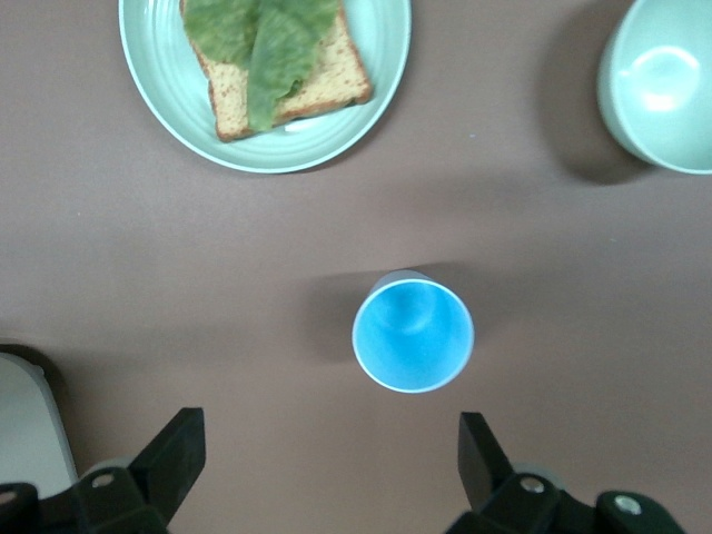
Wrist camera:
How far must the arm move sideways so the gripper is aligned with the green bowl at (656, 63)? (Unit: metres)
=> 0.226 m to the right
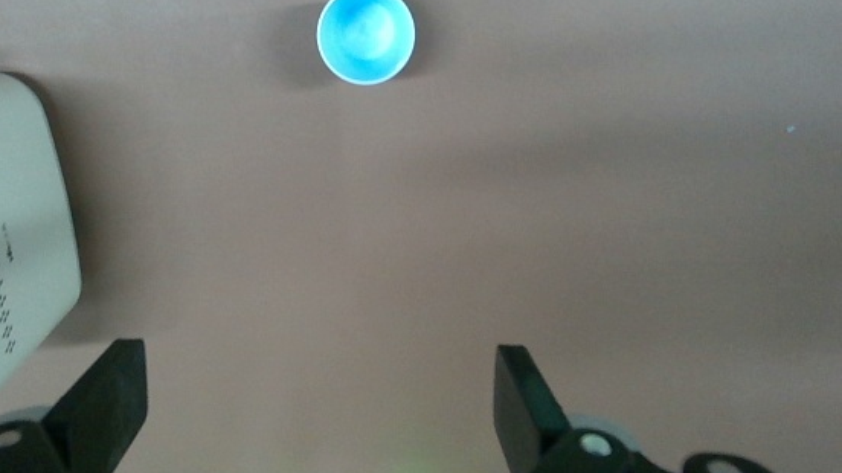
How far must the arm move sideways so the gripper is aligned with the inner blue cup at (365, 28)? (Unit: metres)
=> 0.015 m to the right
